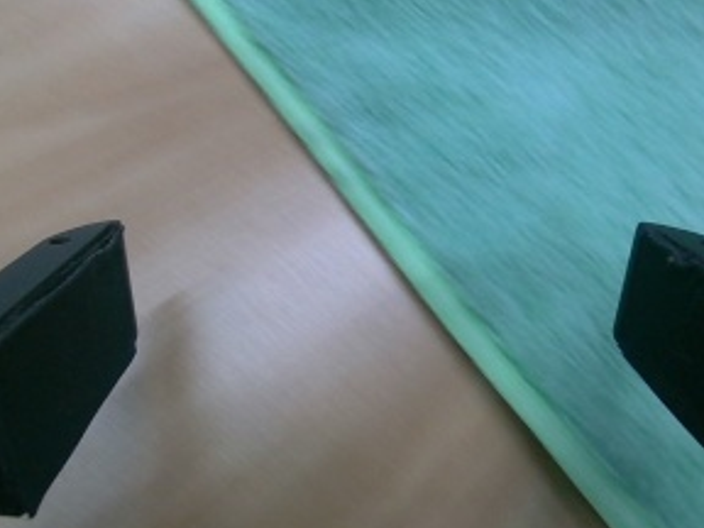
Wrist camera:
the cloth at [605, 143] or pixel [194, 314] in front: Pixel [194, 314].
camera-to-pixel [473, 460] distance: 10.6 cm.
pixel [629, 182] distance from the cloth at [605, 143]: 1.2 cm.
pixel [162, 187] z-depth: 12.0 cm.
closer one (pixel [629, 182], pixel [101, 495]): Pixel [101, 495].
camera range to pixel [551, 133]: 13.2 cm.
depth reading for pixel [653, 228]: 8.4 cm.
